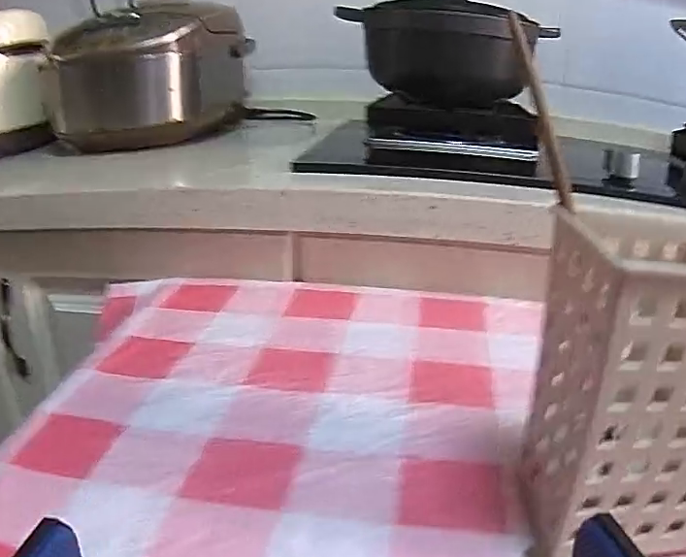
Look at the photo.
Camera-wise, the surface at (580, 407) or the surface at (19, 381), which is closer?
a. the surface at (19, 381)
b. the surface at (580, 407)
b.
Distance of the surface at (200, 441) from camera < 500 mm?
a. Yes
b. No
a.
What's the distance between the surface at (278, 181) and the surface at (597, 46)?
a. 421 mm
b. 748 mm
b.
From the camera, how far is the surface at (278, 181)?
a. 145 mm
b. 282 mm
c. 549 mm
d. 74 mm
c.
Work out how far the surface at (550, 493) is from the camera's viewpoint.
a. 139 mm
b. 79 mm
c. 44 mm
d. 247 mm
d.
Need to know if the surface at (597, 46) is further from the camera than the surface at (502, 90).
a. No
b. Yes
b.
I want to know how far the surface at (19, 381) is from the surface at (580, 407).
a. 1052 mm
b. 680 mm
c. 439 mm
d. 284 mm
b.
